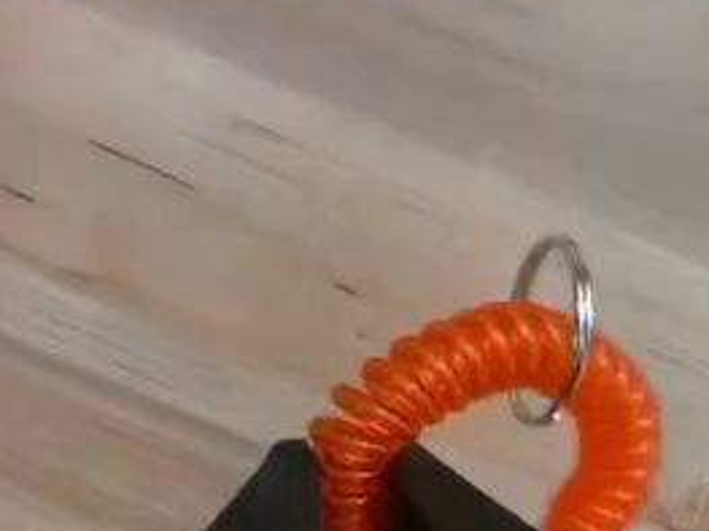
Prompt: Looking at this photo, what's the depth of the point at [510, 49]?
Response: 15.2 cm.

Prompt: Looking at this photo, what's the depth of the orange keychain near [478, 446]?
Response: 16.3 cm.

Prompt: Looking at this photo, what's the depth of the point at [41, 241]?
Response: 16.3 cm.

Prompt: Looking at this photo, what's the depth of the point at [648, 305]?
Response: 15.7 cm.

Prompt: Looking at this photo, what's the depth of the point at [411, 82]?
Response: 15.4 cm.

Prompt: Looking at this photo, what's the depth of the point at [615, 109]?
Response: 15.2 cm.

